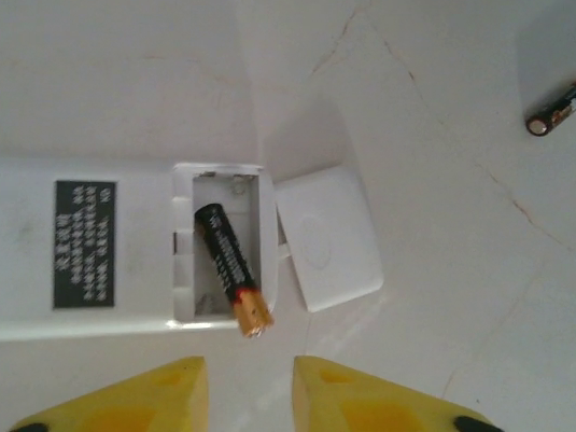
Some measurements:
Q1. For this image, determine the depth of the battery at (x=250, y=309). Answer in cm. Just the number.
A1. 12.7

Q2. is the small black label at (x=85, y=204) thinner than 4 cm across
(yes/no)
A2. Yes.

Q3. What does the small black label at (x=85, y=204) measure lengthwise in cm? Just the number.
A3. 3.6

Q4. Before I go further, how long is the battery at (x=250, y=309) in cm? Just the number.
A4. 4.3

